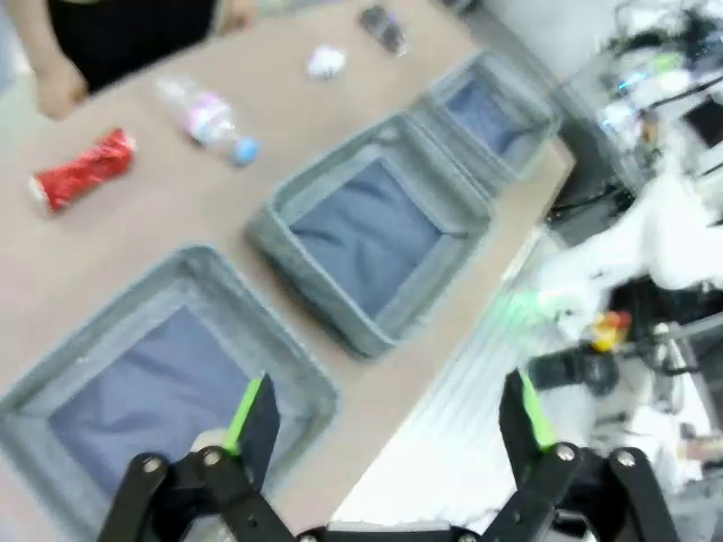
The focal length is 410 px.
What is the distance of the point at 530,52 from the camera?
9.907 ft

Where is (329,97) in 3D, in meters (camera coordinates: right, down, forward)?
(-0.058, -0.282, 0.602)

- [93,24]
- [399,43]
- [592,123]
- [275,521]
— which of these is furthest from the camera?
[592,123]

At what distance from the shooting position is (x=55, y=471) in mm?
279

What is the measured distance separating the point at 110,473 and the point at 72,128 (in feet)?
1.346

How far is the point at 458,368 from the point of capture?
72.9 cm

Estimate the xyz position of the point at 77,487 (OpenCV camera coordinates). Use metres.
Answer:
(-0.277, 0.201, 0.286)

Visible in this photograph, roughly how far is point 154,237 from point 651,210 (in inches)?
32.66

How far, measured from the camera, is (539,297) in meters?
0.872

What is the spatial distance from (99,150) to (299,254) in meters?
0.254

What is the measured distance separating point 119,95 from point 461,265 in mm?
515

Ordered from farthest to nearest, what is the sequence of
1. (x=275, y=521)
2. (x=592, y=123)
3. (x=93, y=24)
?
(x=592, y=123), (x=93, y=24), (x=275, y=521)

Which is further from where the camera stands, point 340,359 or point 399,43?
point 399,43

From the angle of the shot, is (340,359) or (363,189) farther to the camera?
(363,189)

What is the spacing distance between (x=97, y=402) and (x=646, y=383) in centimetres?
113.5

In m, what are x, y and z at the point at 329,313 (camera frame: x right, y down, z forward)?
(-0.041, 0.040, 0.452)

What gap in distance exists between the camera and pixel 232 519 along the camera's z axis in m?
0.073

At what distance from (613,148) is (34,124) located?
2.386 meters

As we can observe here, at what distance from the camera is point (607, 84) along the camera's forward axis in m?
1.777

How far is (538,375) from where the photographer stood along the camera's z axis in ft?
2.625

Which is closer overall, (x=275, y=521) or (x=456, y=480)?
(x=275, y=521)

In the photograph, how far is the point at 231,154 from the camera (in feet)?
1.622

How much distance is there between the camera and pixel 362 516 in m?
0.558
